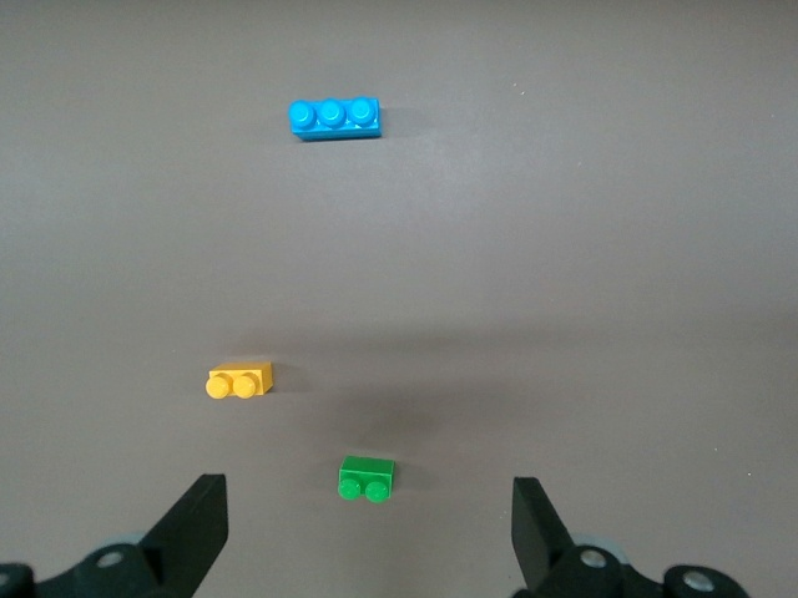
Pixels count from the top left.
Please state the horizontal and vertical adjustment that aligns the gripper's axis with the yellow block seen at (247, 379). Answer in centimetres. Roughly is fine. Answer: Left 17 cm; down 6 cm.
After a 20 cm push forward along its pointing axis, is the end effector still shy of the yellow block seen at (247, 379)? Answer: Yes.
